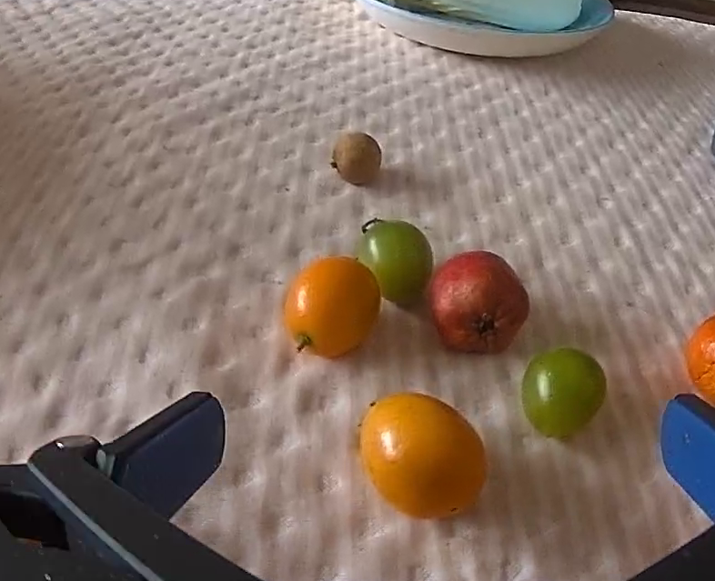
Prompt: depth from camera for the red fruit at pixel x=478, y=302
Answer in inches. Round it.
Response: 9 in

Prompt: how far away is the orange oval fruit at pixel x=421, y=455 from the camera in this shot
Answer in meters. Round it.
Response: 0.17 m

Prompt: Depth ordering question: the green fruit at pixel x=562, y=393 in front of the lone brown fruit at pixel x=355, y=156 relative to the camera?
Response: yes

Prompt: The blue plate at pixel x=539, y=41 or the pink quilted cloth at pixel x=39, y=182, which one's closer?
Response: the pink quilted cloth

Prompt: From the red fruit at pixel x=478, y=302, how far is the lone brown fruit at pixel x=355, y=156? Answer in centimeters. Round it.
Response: 11 cm

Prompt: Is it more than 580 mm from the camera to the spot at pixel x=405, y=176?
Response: no

